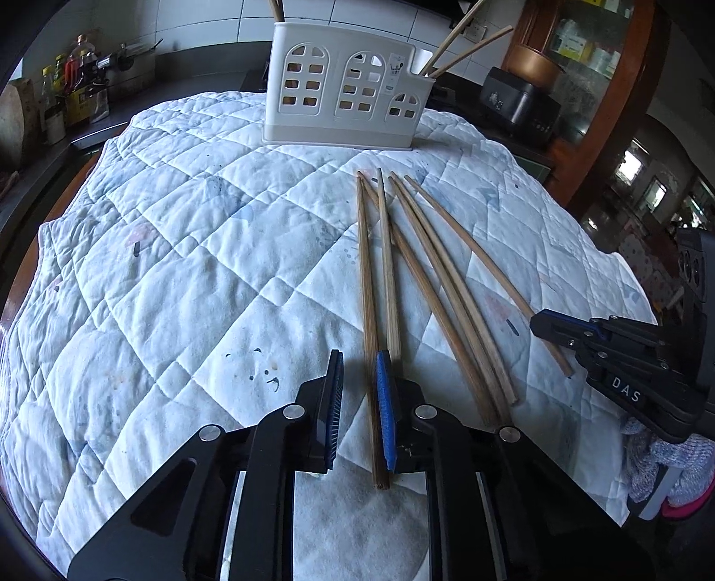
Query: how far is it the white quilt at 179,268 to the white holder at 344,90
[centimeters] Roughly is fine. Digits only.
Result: 23
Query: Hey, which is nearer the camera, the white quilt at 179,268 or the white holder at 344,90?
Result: white quilt
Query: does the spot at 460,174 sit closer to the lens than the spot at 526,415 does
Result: no
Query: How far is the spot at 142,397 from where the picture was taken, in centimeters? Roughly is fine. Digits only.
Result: 10
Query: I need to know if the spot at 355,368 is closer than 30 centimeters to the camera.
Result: yes
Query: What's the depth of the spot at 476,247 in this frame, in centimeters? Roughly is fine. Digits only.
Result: 21
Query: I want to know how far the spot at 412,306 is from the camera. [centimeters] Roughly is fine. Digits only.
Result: 16
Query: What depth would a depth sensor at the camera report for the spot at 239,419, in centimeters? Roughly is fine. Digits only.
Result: 10
